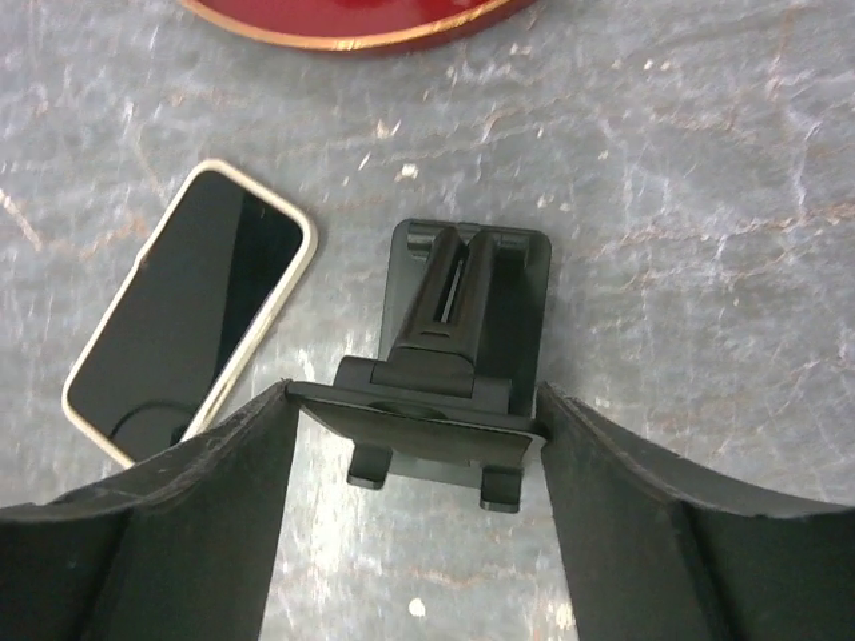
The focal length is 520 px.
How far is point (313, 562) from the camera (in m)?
0.247
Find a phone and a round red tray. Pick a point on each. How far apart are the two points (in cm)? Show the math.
Phone: at (230, 247), depth ≈ 25.2 cm
Round red tray: at (325, 26), depth ≈ 25.4 cm
Offset across the image ≈ 11.8 cm
Depth offset = 25.4 - 25.2 = 0.2 cm
Distance = sqrt(offset across the image^2 + depth offset^2) = sqrt(11.8^2 + 0.2^2) = 11.8 cm
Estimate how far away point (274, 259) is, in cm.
24.7
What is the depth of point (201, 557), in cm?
8.3
